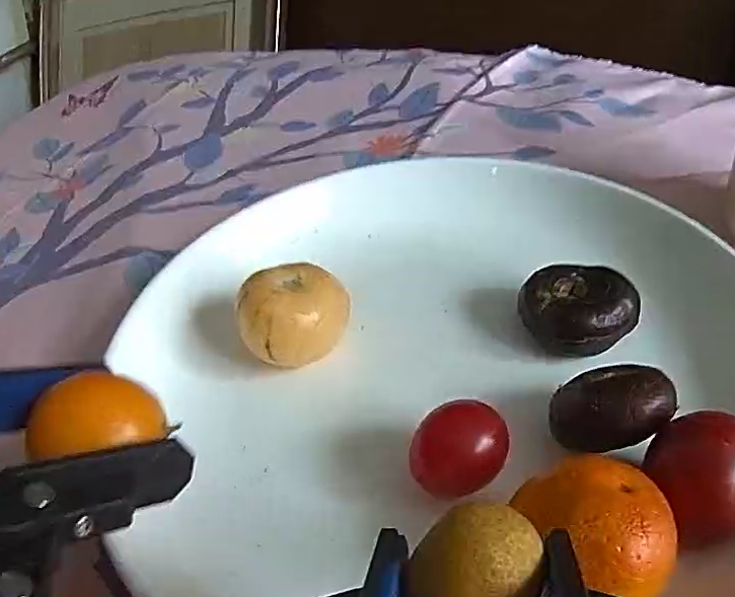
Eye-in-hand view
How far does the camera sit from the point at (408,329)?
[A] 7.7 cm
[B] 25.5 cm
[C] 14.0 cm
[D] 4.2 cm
B
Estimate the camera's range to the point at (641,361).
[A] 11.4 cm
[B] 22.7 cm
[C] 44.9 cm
B
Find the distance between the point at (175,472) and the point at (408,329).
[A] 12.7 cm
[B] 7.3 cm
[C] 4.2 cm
A
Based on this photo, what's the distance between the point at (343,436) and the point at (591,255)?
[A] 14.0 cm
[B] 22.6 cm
A
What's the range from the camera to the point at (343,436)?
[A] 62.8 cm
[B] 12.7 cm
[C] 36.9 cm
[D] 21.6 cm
D
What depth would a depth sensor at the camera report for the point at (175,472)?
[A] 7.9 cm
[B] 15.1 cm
B
